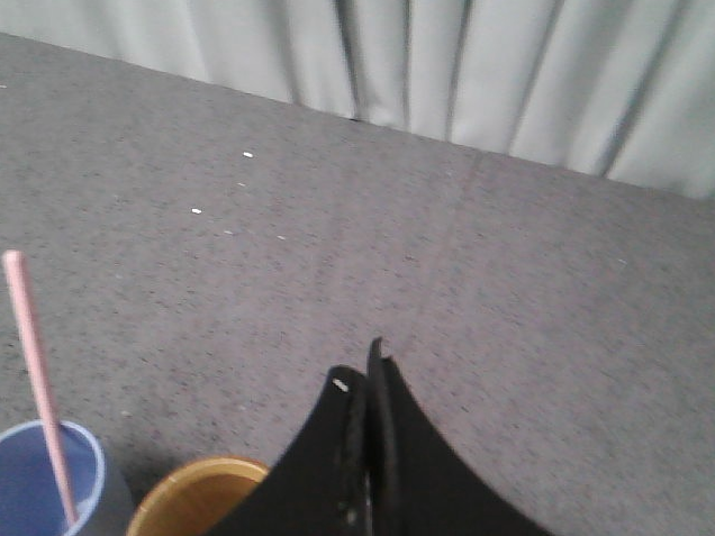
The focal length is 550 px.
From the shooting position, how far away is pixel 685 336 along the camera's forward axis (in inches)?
19.27

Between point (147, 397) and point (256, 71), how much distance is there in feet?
1.332

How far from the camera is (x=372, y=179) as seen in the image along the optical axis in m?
0.600

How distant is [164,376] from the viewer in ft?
1.483

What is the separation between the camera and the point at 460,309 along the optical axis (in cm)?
50.1

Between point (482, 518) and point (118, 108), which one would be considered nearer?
point (482, 518)

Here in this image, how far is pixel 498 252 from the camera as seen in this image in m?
0.542

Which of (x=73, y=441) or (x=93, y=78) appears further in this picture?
(x=93, y=78)

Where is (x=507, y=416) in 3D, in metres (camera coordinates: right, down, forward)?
(0.118, 0.116, 0.441)

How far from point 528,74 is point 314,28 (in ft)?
0.752

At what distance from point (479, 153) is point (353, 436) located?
583 mm

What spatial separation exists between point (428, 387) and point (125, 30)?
1.878 ft

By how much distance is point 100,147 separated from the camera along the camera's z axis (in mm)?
618

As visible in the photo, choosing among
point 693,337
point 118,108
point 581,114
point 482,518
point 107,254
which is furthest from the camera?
point 118,108

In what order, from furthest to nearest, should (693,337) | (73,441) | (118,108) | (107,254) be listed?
(118,108) > (107,254) > (693,337) > (73,441)

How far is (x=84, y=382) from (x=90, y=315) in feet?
0.214

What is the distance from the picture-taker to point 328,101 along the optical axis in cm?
65.9

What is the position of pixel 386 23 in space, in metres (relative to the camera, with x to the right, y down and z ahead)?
(0.028, -0.244, 0.548)

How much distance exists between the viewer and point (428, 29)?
0.544m

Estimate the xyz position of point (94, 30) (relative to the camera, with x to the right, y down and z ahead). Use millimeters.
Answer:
(-333, -301, 700)

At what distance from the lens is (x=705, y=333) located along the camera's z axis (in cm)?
49.2

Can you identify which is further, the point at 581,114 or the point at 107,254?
the point at 581,114

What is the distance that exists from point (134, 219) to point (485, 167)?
1.232 ft
